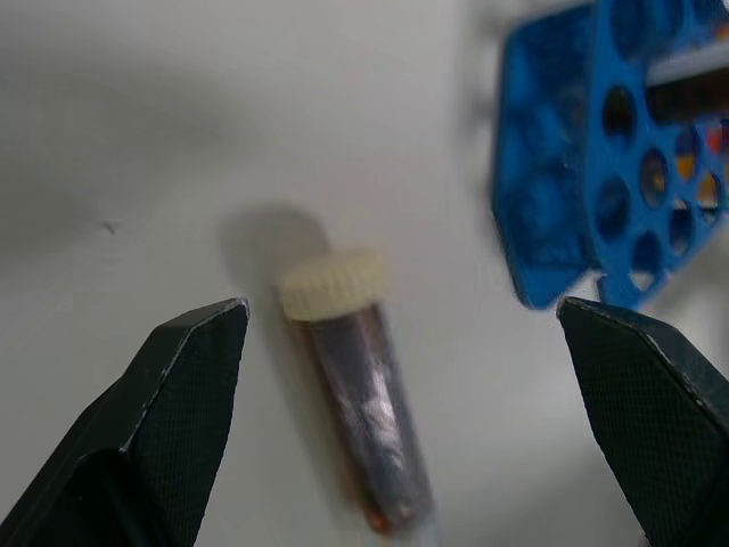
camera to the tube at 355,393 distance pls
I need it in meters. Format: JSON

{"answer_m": 0.153}

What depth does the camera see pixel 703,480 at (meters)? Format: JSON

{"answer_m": 0.059}

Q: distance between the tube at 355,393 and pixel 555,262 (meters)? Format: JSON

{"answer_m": 0.134}

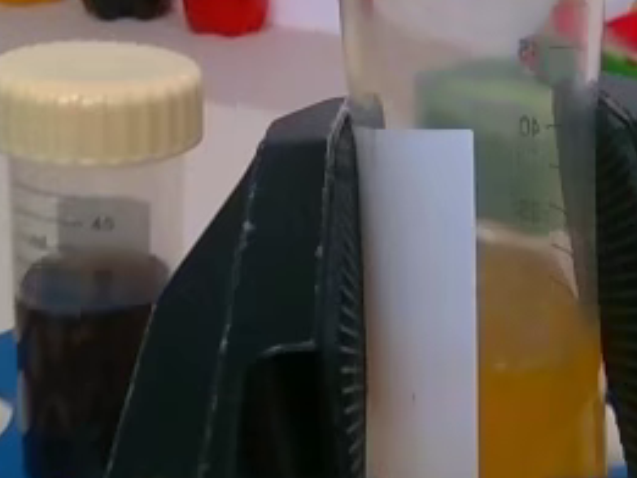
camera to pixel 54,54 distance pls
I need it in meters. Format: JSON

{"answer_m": 0.161}

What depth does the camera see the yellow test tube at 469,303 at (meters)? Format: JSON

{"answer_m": 0.085}

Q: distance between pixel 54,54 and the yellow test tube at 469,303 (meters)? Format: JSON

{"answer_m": 0.102}

